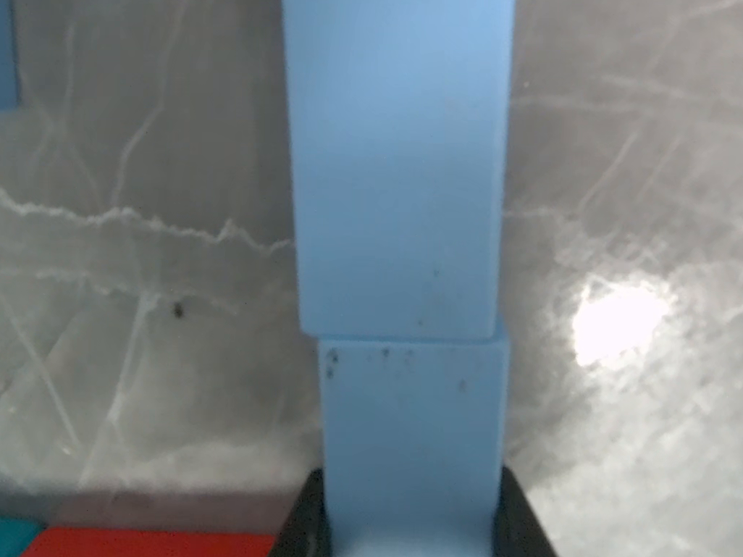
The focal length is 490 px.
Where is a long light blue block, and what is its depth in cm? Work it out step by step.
Position in the image: (410, 397)
Endpoints: (326, 499), (498, 490)
Size in pixels = √((498 − 326)² + (499 − 490)²) = 172 px
Physical size ≈ 2.8 cm
Distance = focal length × physical size / size in pixels = 490 × 2.8 / 172 = 8.0 cm
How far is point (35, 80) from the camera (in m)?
0.08
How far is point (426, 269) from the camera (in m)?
0.07
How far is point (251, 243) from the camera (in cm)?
8.4
